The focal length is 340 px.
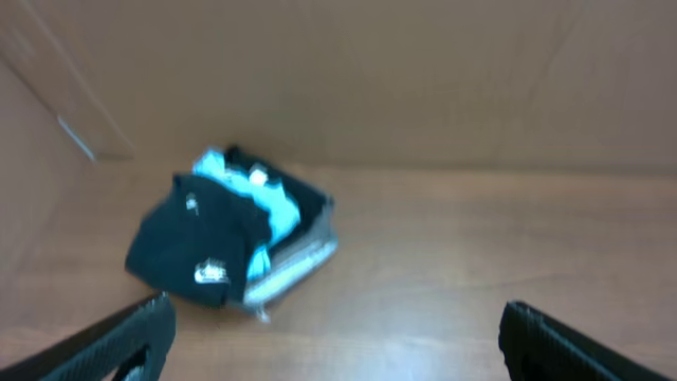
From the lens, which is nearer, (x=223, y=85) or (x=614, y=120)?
(x=223, y=85)

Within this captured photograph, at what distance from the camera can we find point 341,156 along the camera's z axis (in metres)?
0.770

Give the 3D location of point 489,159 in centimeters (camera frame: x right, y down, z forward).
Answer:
(33.9, -7.3, 77.9)

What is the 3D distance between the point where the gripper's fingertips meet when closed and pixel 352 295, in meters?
0.531

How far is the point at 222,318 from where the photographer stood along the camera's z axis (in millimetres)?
573

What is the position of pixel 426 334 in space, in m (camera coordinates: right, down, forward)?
(0.144, 0.238, 0.567)

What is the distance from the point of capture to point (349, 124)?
27.27 inches

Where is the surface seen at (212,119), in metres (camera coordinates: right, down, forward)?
(-0.254, -0.144, 0.681)

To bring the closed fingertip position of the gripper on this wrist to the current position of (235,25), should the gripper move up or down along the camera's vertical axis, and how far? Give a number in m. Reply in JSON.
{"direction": "up", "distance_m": 0.289}

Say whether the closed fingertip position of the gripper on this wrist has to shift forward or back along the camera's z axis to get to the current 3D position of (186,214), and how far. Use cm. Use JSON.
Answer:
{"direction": "forward", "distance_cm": 39.7}

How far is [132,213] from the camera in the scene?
2.272 feet

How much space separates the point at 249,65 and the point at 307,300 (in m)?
0.415

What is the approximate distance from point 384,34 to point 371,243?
37.3 centimetres

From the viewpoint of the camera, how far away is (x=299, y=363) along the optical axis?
0.534m

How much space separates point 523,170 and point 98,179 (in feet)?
3.138

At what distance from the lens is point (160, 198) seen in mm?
716

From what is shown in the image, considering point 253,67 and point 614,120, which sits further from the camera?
point 614,120

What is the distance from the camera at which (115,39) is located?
21.38 inches

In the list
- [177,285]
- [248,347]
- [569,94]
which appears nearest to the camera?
[177,285]

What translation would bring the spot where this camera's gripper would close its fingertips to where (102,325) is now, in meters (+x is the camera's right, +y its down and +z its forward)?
(-0.049, -0.005, -0.024)

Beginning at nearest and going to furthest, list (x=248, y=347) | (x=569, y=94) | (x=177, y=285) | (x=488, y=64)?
1. (x=177, y=285)
2. (x=248, y=347)
3. (x=488, y=64)
4. (x=569, y=94)

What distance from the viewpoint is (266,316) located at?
0.576 metres

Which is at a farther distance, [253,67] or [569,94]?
[569,94]

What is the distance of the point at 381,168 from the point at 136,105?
51.7 cm

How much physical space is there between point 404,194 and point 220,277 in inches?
16.81

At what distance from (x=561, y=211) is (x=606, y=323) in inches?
9.31

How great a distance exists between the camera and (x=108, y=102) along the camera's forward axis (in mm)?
650
